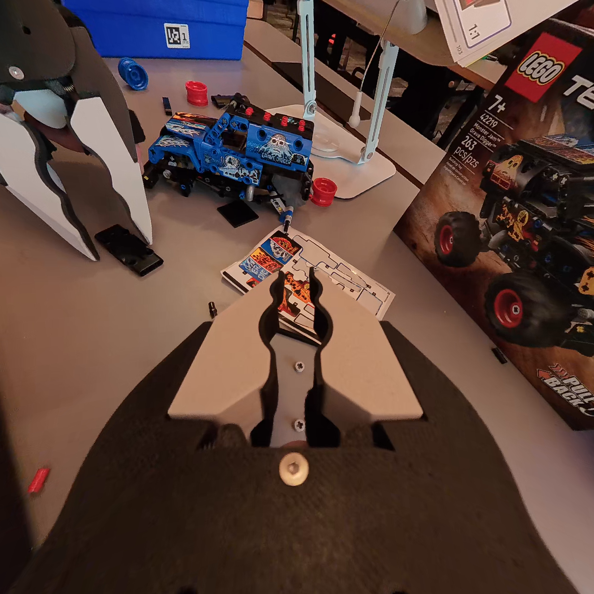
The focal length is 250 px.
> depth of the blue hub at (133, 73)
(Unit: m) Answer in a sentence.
The camera is separated from the blue hub at (133, 73) by 0.355 m.
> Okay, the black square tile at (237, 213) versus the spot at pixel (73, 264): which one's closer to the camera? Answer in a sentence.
Of the black square tile at (237, 213) and the spot at pixel (73, 264), the lower depth value goes to the spot at pixel (73, 264).
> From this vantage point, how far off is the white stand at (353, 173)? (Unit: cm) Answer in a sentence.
The camera is separated from the white stand at (353, 173) by 37.0 cm.
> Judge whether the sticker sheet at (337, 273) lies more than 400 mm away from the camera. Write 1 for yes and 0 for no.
0
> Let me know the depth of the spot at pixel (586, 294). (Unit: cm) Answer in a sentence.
From where the picture was taken, the spot at pixel (586, 294) is about 18.8 cm away.
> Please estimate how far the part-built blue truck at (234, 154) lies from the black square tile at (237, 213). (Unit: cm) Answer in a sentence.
Taking depth into account, the part-built blue truck at (234, 154) and the black square tile at (237, 213) are 6.1 cm apart.
